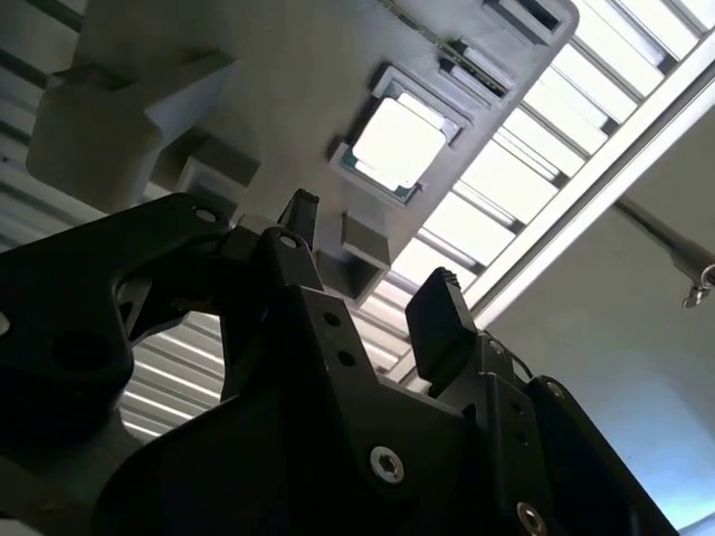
**Question:** Let me know the depth of point 164,393. I need it in mm.
**Answer:** 378

**Question:** Using depth, how far is point 600,200 from point 115,193 (mm)?
**Answer:** 280

**Question:** Give the depth of point 618,175 relative to the camera. I need it in mm.
**Answer:** 279

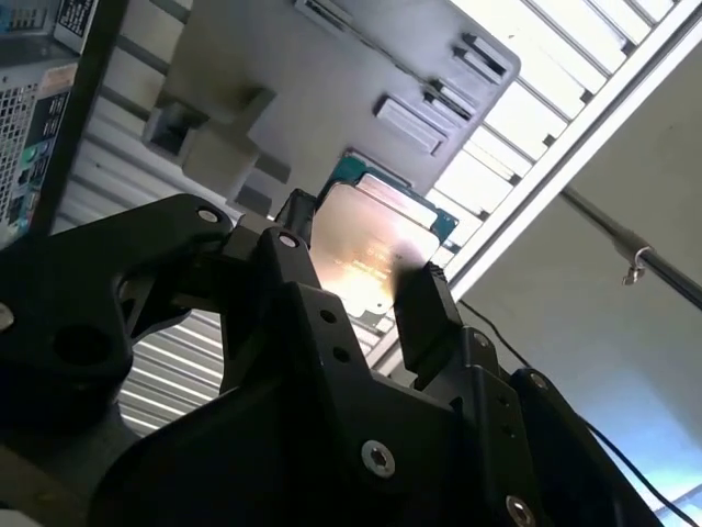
**Question:** Let me know the depth of point 683,175. I need it in mm.
**Answer:** 1251

**Question:** Using depth, how far is point 55,338 from point 683,175 (mm)?
**Answer:** 1586

**Question:** Give the depth of point 567,273 relative to the camera. I need it in mm.
**Answer:** 1418

